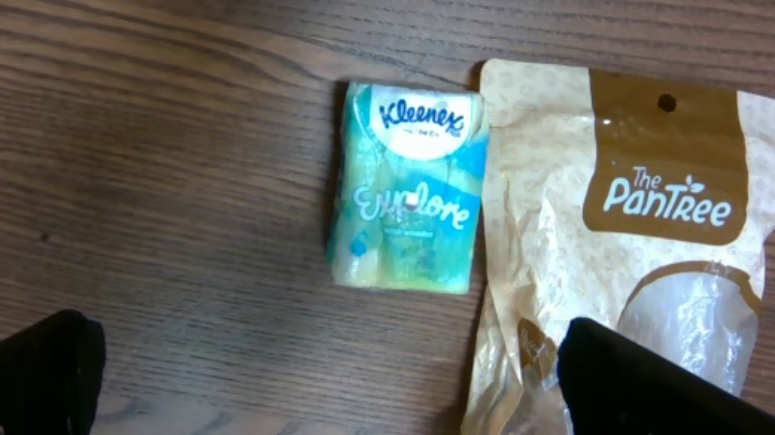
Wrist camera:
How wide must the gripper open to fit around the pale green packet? 2.0 inches.
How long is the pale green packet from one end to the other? 2.8 inches.
